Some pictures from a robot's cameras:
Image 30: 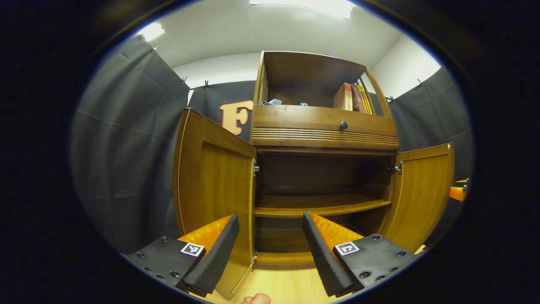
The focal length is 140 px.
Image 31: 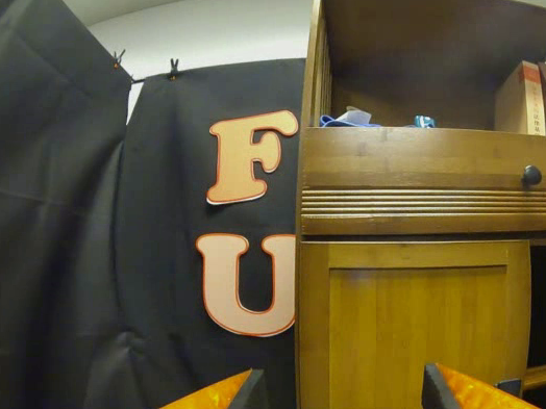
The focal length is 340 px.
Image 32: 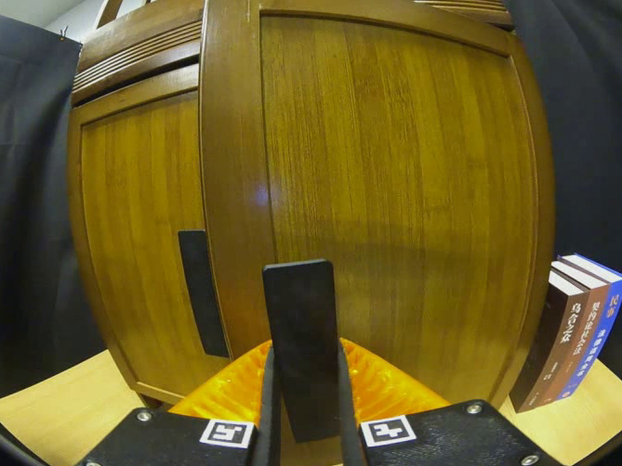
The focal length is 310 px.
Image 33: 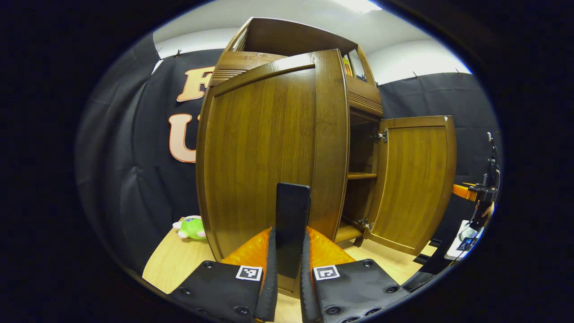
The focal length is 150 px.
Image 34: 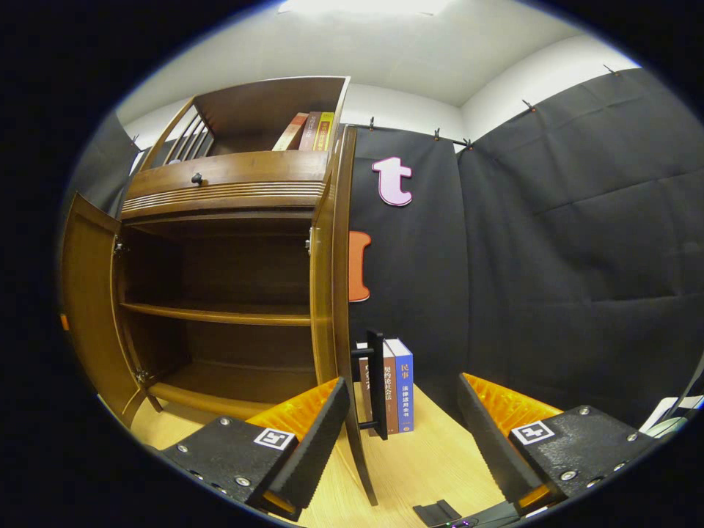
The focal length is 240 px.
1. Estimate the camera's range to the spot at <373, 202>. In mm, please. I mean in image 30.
390 millimeters
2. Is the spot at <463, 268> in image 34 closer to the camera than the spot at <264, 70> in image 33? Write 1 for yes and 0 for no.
0
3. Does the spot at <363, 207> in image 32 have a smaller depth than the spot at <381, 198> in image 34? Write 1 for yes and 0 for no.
1
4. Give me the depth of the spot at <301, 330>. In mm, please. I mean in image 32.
126 millimeters
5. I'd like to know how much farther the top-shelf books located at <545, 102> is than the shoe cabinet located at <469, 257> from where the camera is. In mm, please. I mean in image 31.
165 millimeters
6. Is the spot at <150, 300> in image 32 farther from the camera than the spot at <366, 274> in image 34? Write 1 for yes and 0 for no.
0
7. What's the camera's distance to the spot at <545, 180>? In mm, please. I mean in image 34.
628 millimeters
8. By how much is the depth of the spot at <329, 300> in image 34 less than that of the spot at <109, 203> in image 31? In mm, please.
749 millimeters
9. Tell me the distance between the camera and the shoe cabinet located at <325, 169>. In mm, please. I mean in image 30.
693 millimeters
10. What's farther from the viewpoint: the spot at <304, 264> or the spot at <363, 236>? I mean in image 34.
The spot at <363, 236>
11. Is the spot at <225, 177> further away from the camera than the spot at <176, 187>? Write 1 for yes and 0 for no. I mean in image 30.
1
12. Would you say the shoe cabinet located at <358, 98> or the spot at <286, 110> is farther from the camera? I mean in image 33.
The shoe cabinet located at <358, 98>
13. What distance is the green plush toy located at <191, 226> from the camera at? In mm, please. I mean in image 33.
428 millimeters
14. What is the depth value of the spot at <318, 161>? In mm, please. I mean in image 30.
695 millimeters
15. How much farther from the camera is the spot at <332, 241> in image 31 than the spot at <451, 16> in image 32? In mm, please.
193 millimeters
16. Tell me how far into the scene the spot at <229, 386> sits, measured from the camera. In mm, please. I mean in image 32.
100 millimeters
